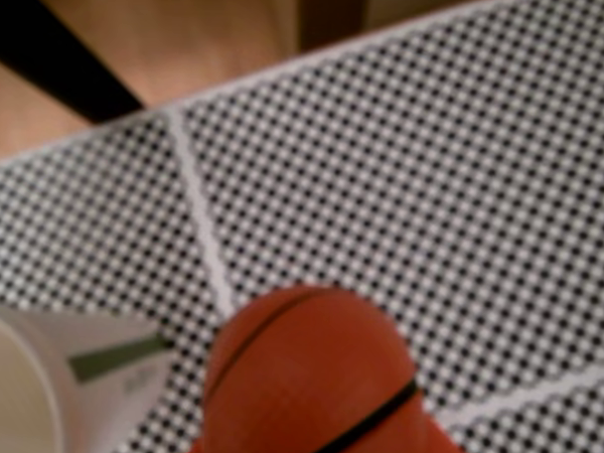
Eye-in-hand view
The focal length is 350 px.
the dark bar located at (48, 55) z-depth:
0.158 meters
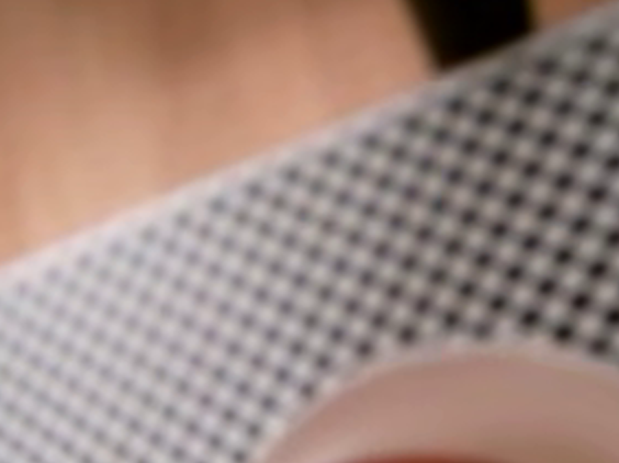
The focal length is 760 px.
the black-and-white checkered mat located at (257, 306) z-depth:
0.228 meters
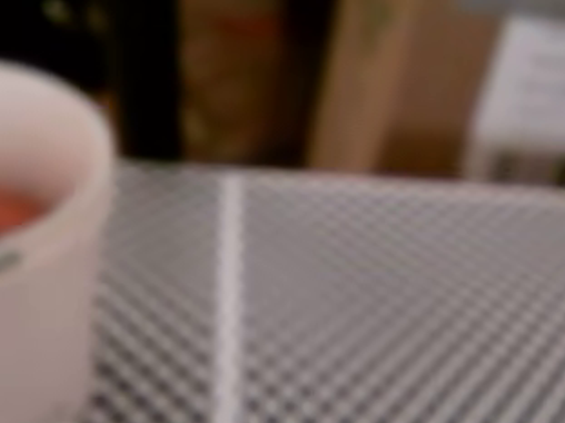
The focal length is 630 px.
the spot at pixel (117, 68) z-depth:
0.296 meters
